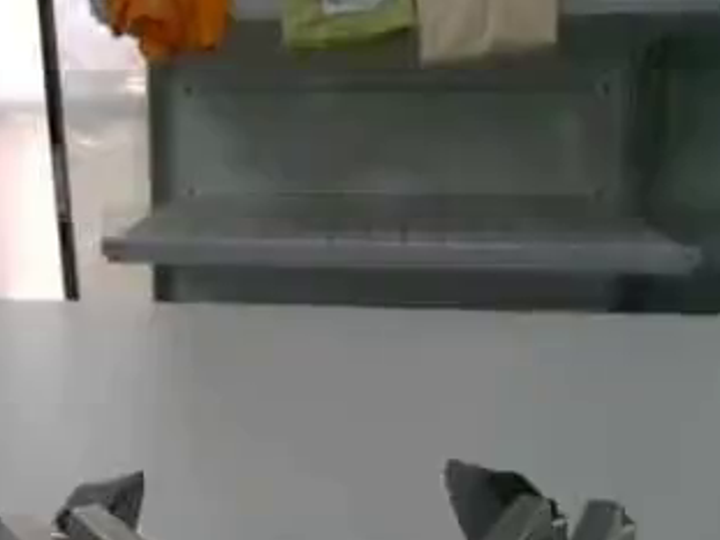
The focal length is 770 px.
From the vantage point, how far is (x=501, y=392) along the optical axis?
48.4 cm

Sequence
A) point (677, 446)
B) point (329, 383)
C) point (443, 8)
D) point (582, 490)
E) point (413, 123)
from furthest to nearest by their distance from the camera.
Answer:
point (413, 123) > point (443, 8) > point (329, 383) > point (677, 446) > point (582, 490)

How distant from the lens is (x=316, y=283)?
1.548 metres

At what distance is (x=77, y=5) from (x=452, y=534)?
1645 millimetres

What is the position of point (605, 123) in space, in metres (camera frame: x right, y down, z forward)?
(0.447, -0.266, 1.489)

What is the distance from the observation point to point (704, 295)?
120.0cm

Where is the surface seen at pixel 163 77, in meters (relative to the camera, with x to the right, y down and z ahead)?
(-0.391, -0.377, 1.510)

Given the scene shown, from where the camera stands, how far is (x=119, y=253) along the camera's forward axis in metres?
1.201

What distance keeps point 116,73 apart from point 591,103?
97.2cm

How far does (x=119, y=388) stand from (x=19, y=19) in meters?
1.557

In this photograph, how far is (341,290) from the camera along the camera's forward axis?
155.0 cm

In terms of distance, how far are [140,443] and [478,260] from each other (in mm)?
831

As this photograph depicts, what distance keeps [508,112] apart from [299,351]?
1060 millimetres

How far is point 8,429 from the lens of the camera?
0.411 metres

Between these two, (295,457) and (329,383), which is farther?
(329,383)

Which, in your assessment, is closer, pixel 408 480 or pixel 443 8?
pixel 408 480

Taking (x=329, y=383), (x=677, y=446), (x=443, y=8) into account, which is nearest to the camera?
(x=677, y=446)

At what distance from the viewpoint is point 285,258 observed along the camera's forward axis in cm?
118.3

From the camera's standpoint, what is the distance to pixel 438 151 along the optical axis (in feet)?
4.982

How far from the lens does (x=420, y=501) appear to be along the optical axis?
0.352m

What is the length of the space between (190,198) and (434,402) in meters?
1.132

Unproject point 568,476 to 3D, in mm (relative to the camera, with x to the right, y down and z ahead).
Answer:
(102, 102, 384)

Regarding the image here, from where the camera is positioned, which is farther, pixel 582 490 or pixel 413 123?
pixel 413 123
